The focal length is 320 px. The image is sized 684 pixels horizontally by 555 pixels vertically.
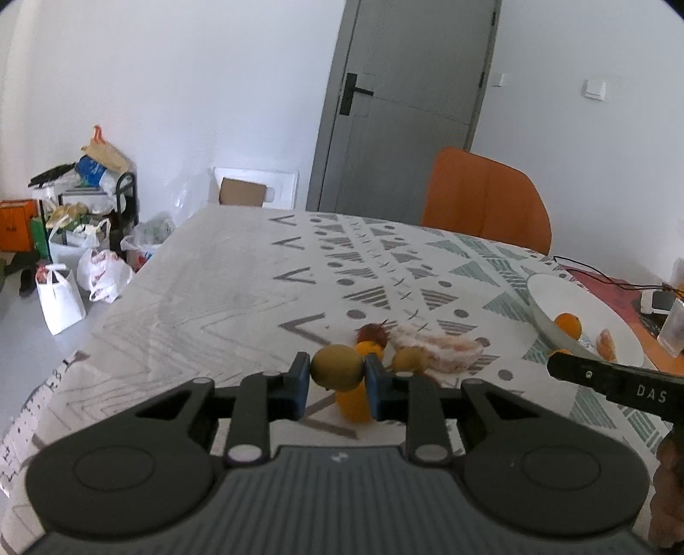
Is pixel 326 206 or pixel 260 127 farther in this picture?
pixel 326 206

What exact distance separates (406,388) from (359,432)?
108 mm

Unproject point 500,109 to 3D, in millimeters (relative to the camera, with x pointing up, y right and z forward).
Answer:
(955, 867, 1374)

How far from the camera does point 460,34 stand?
1.292 m

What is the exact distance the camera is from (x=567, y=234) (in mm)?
1013

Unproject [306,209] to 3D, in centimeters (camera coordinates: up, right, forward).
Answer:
(42.6, -18.8, 174.2)

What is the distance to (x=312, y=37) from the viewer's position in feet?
4.106

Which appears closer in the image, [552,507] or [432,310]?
[552,507]

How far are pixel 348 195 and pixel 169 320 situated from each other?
5.252 ft

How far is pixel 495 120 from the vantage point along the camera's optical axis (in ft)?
4.675

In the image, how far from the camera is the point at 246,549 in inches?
1.34

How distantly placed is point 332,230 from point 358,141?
1315 millimetres

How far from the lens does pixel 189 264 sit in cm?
32.2

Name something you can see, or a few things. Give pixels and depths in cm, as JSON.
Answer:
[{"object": "green-brown fruit", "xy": [337, 368], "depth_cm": 13.5}]

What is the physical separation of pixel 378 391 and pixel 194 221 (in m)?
0.412

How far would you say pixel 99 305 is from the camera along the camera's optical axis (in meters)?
1.169

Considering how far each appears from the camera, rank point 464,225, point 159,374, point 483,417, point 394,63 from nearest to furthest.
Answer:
point 483,417 < point 159,374 < point 464,225 < point 394,63

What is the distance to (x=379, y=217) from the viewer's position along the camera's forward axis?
183.0 cm
